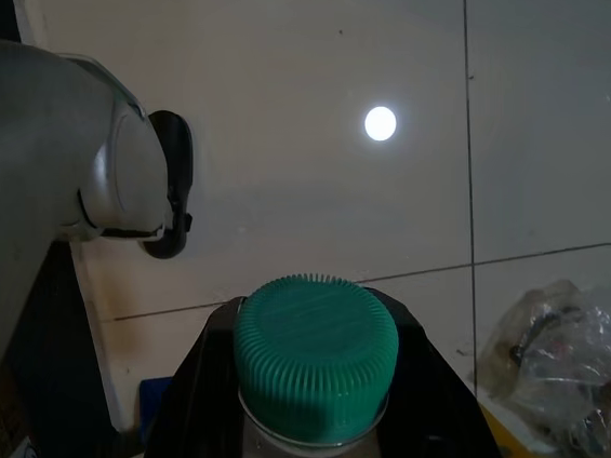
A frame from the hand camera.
**The ribbed green cap @ <316, 344> width (millimetres)? A rough figure will do.**
The ribbed green cap @ <316, 344>: about 25 millimeters.

